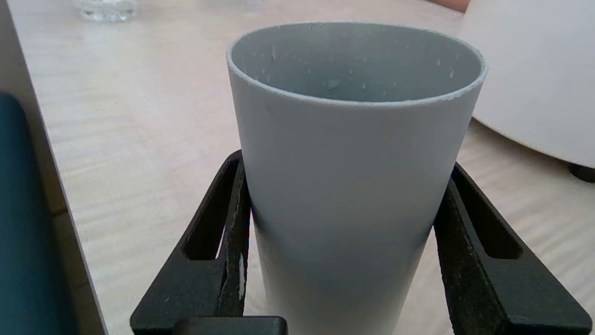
Q1. How far does point (273, 135) lie from the point of view of this shot? [millimetres]
A1. Maybe 78 mm.

Q2. Which is closest to the camera between the grey-blue cup at (355, 163) and point (288, 65)?
A2. The grey-blue cup at (355, 163) is closer.

Q3. Of point (31, 230) and point (537, 47), which sits deeper in the scene?
A3. It would be point (31, 230).

Q4. What distance is point (525, 69) from the camera at? [millimetres]
A4. 239 mm.

Q5. How far is it from point (537, 47) over to the grey-blue cup at (355, 163)? [millimetres]
A5. Approximately 236 mm.

Q6. Calculate the distance from point (31, 230) to point (273, 135). [millimetres]
A6. Approximately 622 mm.

Q7. Which one is deeper in the image, point (135, 73) or point (328, 169)?
A7. Point (135, 73) is more distant.

